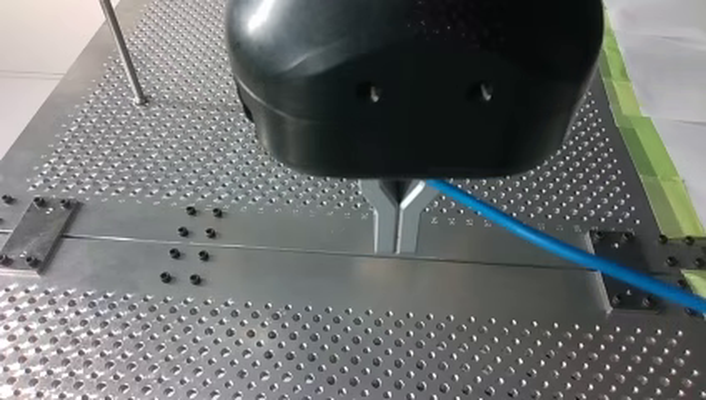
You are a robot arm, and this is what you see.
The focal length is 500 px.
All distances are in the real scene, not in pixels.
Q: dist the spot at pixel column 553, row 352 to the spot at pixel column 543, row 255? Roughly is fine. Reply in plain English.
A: As the crow flies, the spot at pixel column 553, row 352 to the spot at pixel column 543, row 255 is 113 mm.
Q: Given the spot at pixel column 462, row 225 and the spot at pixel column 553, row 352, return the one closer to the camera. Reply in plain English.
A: Looking at the spot at pixel column 462, row 225 and the spot at pixel column 553, row 352, what sits nearer the lens is the spot at pixel column 553, row 352.
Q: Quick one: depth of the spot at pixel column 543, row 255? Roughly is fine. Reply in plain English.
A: The z-distance from the camera to the spot at pixel column 543, row 255 is 547 mm.
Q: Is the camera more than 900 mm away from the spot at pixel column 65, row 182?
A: nope
